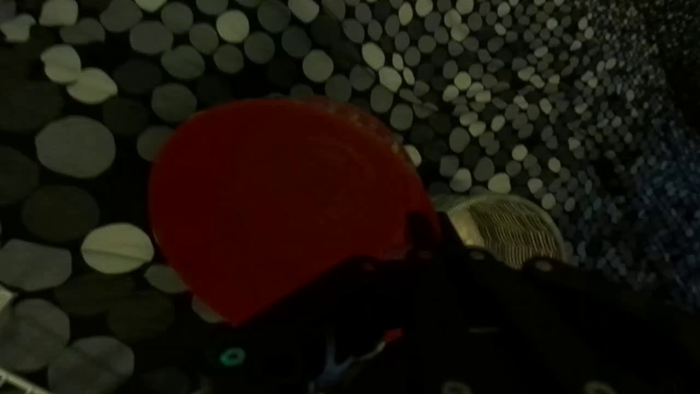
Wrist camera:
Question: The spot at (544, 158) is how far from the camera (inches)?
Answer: Roughly 29.9 in

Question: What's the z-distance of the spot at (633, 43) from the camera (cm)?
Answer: Roughly 77.4 cm

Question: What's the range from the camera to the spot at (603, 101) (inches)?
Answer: Roughly 30.7 in

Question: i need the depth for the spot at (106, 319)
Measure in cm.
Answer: Roughly 55.5 cm

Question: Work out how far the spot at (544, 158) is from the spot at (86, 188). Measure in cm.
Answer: Roughly 74.9 cm

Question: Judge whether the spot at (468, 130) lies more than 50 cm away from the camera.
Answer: Yep

